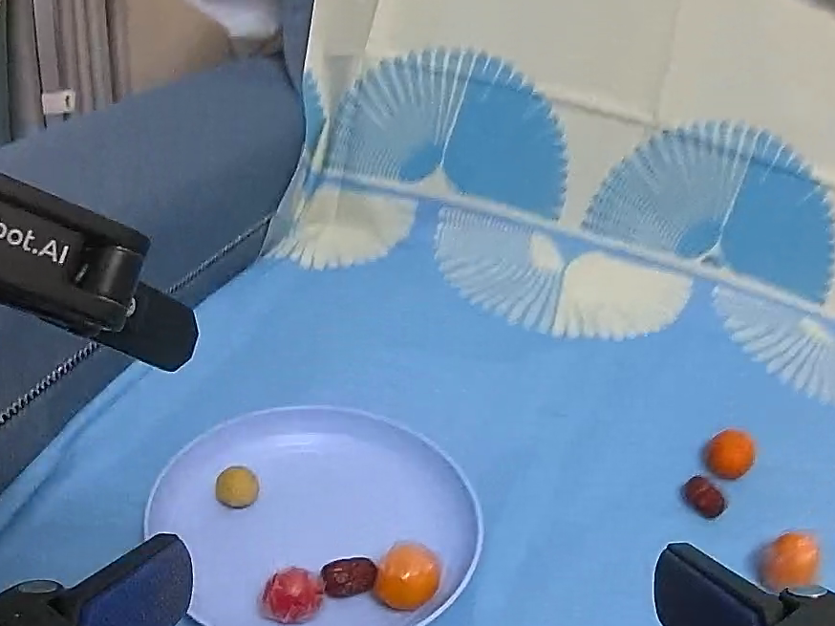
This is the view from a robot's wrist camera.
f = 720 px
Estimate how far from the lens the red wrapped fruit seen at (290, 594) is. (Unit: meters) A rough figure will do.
around 0.36 m
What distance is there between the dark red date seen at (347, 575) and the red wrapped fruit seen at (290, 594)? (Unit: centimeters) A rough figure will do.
around 4 cm
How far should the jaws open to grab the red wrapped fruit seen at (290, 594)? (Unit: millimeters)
around 31 mm
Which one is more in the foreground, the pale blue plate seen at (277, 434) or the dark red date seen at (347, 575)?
the dark red date
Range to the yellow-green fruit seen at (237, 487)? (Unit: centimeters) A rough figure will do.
around 43 cm
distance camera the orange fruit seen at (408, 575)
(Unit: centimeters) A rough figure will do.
around 37 cm
